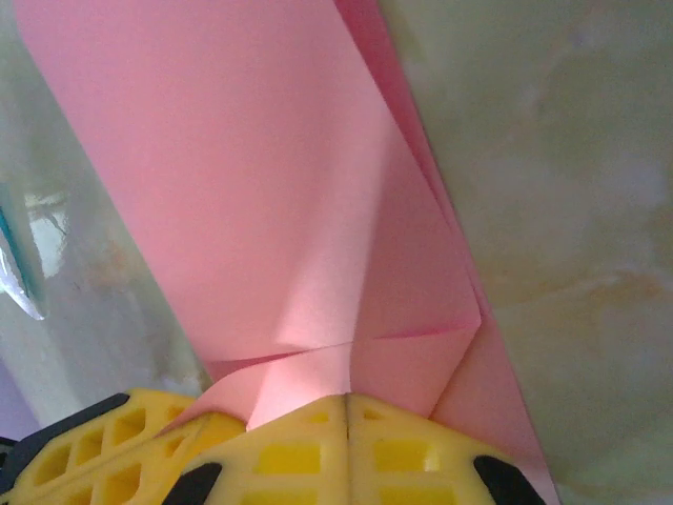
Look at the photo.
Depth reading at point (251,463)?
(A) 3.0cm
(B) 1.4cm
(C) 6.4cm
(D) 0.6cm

C

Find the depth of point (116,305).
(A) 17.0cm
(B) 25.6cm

A

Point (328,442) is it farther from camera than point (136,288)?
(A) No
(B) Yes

A

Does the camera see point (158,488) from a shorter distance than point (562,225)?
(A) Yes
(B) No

B

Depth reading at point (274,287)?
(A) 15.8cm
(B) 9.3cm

B

